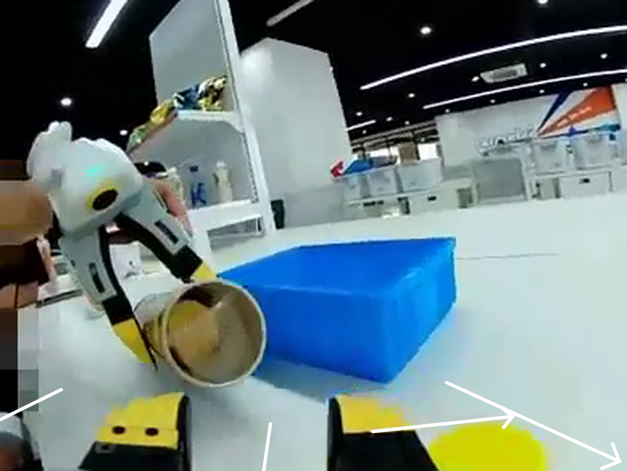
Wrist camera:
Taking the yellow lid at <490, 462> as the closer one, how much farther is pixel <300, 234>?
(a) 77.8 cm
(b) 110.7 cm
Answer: b
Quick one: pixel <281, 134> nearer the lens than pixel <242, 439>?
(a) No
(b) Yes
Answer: a
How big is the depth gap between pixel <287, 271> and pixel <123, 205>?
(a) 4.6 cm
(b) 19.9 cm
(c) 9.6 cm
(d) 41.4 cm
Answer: b
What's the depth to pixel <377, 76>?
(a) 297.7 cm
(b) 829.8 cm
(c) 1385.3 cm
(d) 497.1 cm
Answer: d
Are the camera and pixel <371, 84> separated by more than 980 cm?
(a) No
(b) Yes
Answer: a
